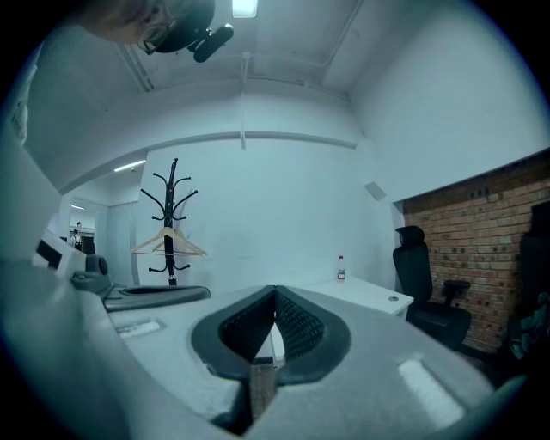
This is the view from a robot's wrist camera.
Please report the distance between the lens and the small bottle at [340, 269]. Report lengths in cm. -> 95.7
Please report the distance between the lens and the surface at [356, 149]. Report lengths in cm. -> 131.5
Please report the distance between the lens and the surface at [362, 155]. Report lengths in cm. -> 124.2
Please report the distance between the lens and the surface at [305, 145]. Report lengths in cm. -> 122.0
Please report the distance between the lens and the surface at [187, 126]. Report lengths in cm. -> 100.7
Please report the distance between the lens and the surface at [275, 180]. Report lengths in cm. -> 110.6
